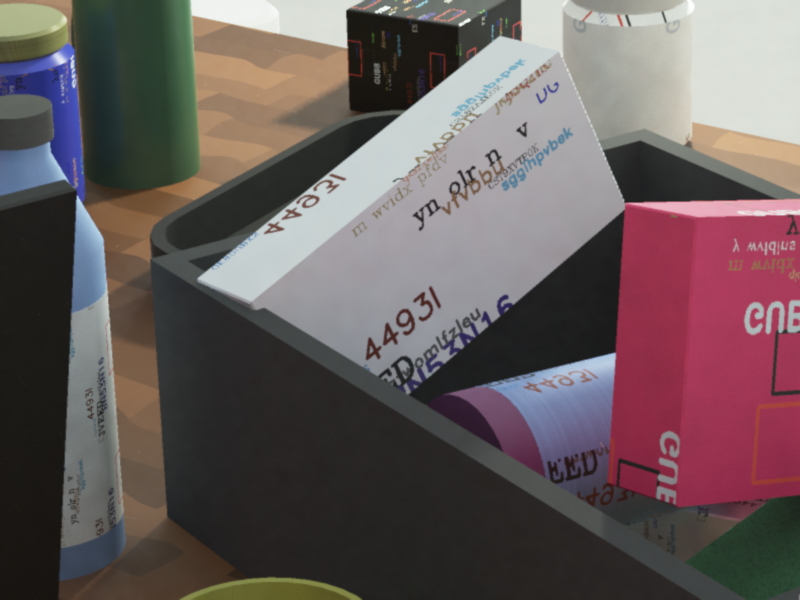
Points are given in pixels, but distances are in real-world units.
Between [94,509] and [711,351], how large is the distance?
1.040 feet

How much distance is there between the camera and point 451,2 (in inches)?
65.36

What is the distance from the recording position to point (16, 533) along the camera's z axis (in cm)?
103.6

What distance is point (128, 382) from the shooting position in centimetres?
132.4

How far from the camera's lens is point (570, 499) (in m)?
0.94

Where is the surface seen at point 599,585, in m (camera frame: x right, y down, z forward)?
(0.066, 0.095, 0.921)

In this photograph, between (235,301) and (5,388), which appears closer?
(5,388)

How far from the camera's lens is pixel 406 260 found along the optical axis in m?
1.14

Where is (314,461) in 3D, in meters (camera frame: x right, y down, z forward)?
(-0.033, 0.062, 1.069)

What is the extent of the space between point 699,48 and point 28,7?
245.5cm

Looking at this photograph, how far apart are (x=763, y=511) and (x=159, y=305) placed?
28.2cm

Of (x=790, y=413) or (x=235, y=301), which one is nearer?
(x=790, y=413)

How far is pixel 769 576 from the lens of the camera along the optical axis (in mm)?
985

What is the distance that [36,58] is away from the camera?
58.22 inches

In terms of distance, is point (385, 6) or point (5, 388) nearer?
point (5, 388)

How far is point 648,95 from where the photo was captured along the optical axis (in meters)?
1.56

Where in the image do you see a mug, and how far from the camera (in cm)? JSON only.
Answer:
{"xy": [136, 91], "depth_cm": 154.1}

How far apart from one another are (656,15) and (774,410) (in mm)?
626
